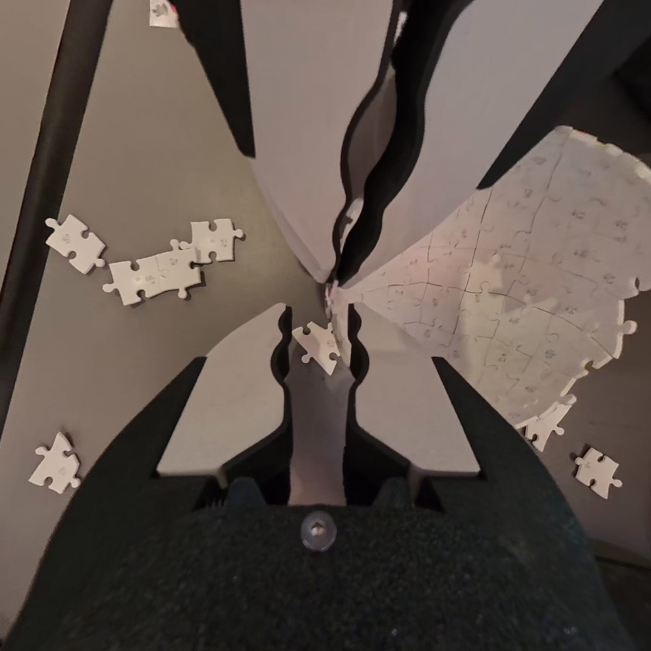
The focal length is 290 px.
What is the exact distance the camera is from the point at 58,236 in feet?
0.615

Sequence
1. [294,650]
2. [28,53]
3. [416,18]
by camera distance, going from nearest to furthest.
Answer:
[294,650]
[416,18]
[28,53]

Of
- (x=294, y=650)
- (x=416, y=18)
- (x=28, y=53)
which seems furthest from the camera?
(x=28, y=53)

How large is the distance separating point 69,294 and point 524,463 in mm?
255

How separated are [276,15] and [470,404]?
3.61 inches

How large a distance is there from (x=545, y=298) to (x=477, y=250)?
0.045 meters

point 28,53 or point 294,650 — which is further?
point 28,53

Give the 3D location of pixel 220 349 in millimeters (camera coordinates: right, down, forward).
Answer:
(-35, 8, 96)

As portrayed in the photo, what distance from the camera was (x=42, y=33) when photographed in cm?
18.3

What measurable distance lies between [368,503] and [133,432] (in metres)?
0.192

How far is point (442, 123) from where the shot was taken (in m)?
0.065

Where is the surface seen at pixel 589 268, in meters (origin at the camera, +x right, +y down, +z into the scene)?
(0.118, -0.025, 0.132)

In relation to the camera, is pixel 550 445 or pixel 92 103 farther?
pixel 550 445

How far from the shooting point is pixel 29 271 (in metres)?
0.190

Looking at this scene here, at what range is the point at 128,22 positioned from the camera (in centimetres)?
18.6

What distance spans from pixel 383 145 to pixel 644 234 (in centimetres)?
14.9

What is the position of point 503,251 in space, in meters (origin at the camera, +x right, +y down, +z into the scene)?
(0.100, -0.041, 0.166)

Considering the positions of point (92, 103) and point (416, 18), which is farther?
point (92, 103)

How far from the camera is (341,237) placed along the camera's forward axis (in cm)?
19.2

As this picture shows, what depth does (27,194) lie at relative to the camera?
0.615ft

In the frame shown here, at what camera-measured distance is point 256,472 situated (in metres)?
0.068

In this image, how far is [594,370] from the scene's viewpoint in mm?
217

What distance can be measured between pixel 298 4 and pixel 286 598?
0.307 ft
